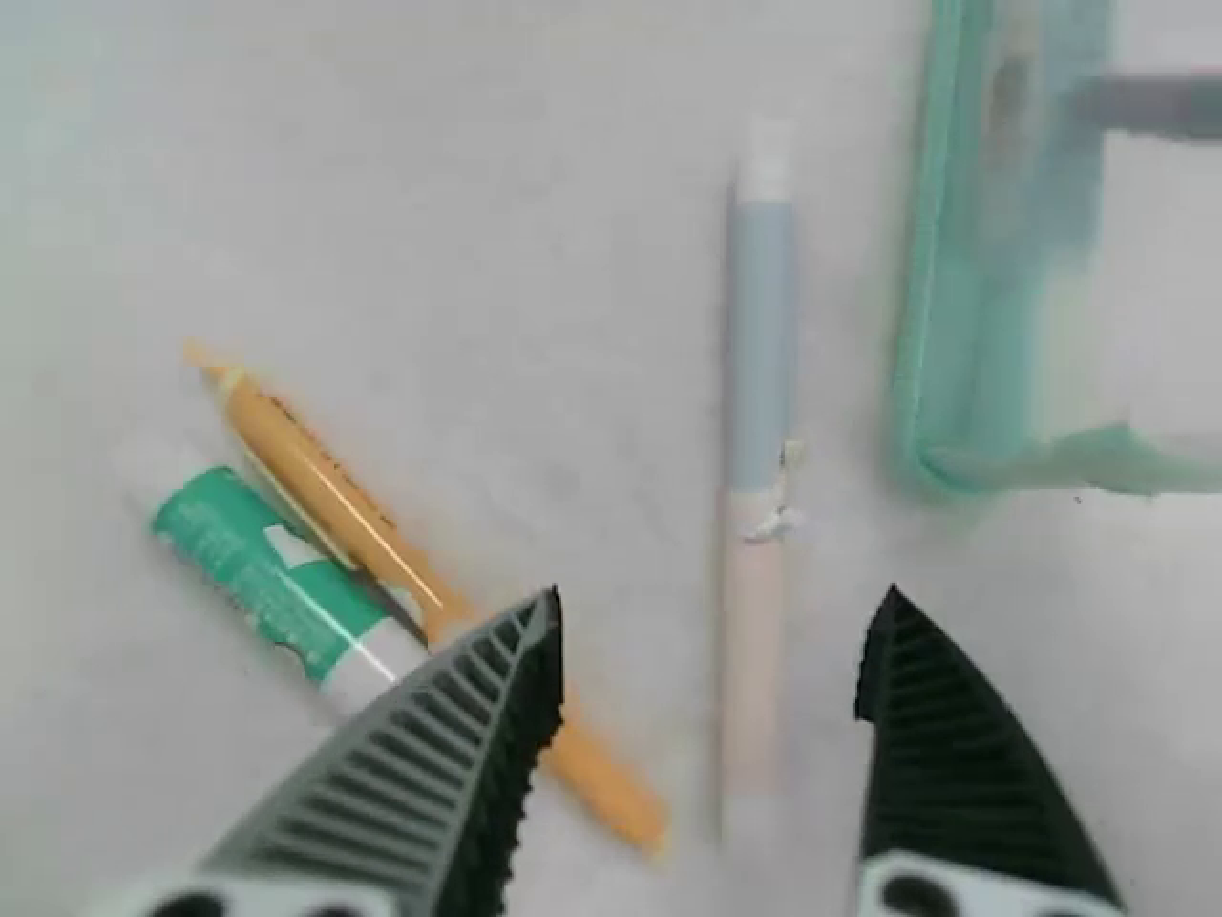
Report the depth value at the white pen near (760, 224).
About 188 mm
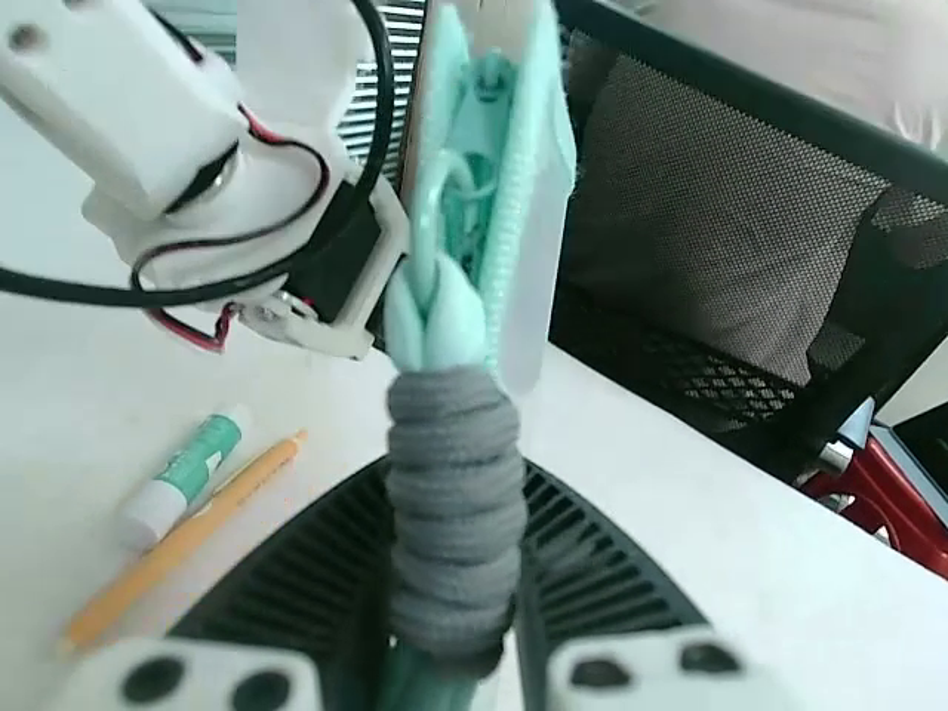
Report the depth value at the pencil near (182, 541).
About 284 mm
